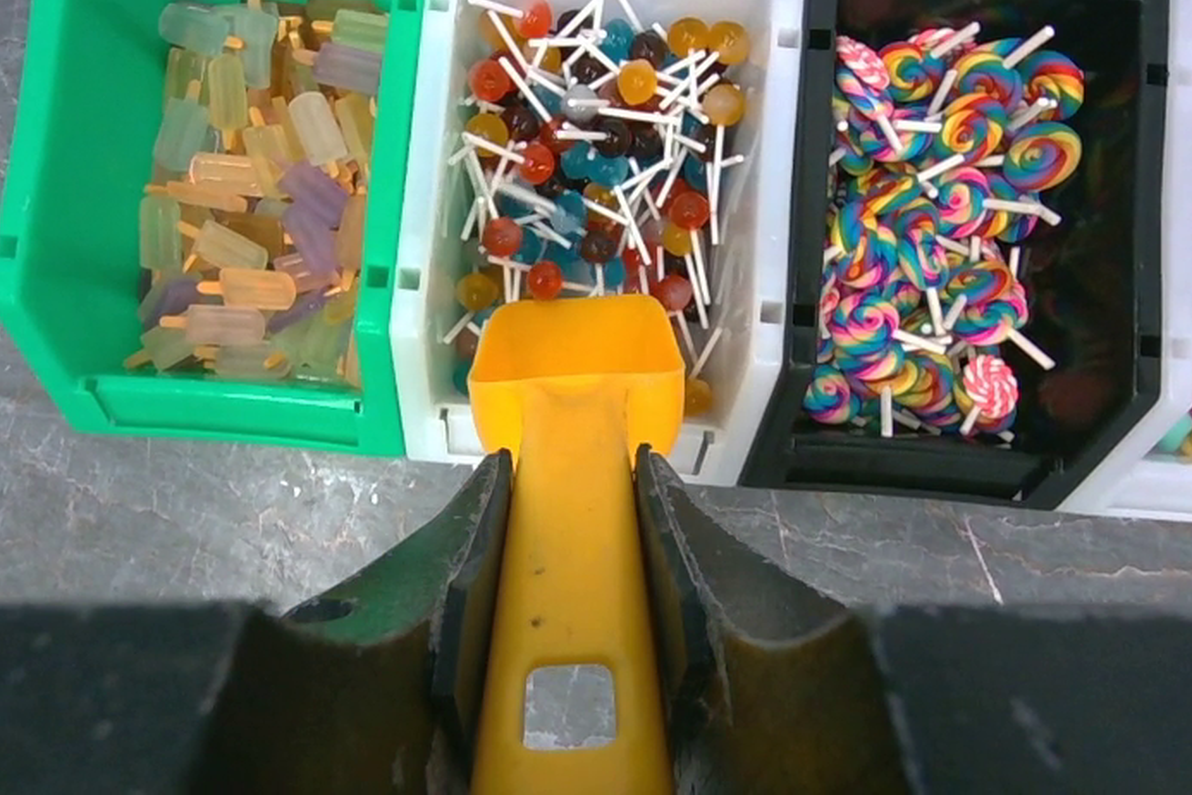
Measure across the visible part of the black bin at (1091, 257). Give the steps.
Real size ≈ 11.9 cm
Edge pixels: (794, 218), (1159, 246)
Apparent size = √((1159 - 794)² + (246 - 218)²) = 366 px
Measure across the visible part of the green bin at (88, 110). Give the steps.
Real size ≈ 12.0 cm
Edge pixels: (4, 194), (399, 212)
Apparent size = √((399 - 4)² + (212 - 194)²) = 395 px
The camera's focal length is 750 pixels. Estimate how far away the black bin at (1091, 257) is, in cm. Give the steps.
Distance = focal length · real size / apparent size = 750 · 11.9 / 366 = 24.4 cm
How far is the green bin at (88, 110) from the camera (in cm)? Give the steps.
Distance = focal length · real size / apparent size = 750 · 12.0 / 395 = 22.8 cm
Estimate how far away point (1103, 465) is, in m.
0.253
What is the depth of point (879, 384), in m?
0.271
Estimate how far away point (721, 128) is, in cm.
26.3
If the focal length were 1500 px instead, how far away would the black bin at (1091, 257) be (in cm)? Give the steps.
Distance = focal length · real size / apparent size = 1500 · 11.9 / 366 = 48.8 cm
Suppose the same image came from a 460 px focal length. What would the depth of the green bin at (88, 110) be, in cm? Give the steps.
Distance = focal length · real size / apparent size = 460 · 12.0 / 395 = 14.0 cm
